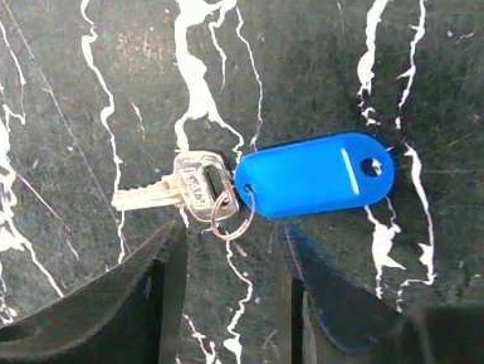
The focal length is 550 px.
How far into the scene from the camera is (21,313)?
265 millimetres

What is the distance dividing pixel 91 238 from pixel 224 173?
7.5 cm

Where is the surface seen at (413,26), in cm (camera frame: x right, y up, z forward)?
(4.1, 3.7, 12.9)

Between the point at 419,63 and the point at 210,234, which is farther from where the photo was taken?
the point at 210,234

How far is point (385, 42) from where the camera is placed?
0.438 feet

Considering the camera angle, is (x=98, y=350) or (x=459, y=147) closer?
(x=98, y=350)

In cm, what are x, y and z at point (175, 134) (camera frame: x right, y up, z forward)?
(-2.1, 1.5, 17.5)

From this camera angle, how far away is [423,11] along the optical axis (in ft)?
0.415

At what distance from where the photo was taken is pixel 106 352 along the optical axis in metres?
0.067

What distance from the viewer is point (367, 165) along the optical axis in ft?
0.483

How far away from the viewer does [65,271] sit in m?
0.234

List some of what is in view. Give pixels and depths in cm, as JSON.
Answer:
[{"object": "blue-tagged key", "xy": [311, 175], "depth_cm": 15.1}]

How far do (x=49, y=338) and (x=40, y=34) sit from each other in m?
0.136

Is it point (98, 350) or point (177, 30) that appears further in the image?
point (177, 30)

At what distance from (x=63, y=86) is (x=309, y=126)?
88mm

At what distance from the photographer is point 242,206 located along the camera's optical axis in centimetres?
17.6

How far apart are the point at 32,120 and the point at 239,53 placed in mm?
91

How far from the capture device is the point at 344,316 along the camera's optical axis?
81 mm
